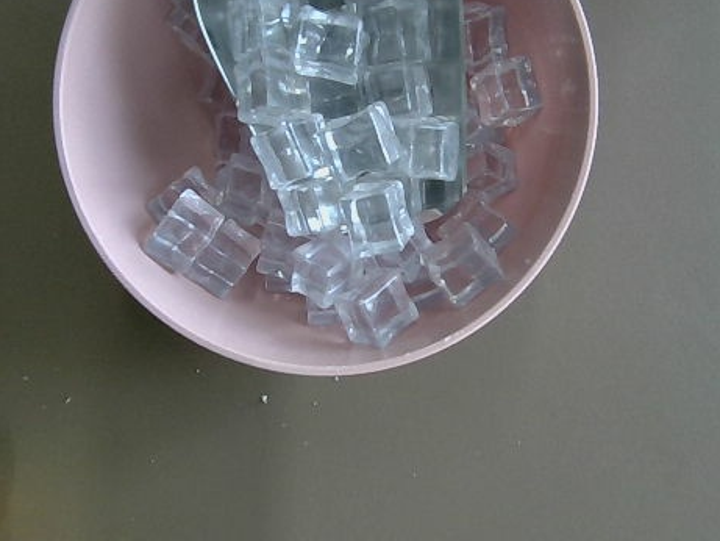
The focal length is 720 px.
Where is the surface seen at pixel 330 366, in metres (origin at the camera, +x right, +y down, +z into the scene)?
(-0.011, 0.035, 0.265)

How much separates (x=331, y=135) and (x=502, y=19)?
9.5 centimetres

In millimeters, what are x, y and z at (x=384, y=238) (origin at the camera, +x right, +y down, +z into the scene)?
(9, -12, 272)

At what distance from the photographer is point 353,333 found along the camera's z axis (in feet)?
0.947

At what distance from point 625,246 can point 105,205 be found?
24.3 cm

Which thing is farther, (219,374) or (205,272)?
(219,374)

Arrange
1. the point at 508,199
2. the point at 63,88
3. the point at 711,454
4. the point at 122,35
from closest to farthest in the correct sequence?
1. the point at 63,88
2. the point at 122,35
3. the point at 508,199
4. the point at 711,454

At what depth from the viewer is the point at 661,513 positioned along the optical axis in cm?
36.1

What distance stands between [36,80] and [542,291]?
0.275 m

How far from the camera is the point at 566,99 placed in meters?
0.278

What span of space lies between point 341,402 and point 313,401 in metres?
0.014

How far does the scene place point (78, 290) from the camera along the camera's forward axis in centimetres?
36.6

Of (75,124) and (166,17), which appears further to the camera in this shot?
(166,17)

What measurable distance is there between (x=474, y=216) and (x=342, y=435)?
138mm

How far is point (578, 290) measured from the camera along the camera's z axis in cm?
35.8

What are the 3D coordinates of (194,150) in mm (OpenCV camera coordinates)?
(-78, -56, 340)

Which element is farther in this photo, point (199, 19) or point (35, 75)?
point (35, 75)

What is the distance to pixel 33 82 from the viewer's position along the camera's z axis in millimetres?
363

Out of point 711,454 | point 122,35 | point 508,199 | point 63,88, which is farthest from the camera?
point 711,454

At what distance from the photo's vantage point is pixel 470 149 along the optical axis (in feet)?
1.020

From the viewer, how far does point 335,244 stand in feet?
0.913

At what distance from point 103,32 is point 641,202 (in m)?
0.258

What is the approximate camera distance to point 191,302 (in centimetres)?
28.9
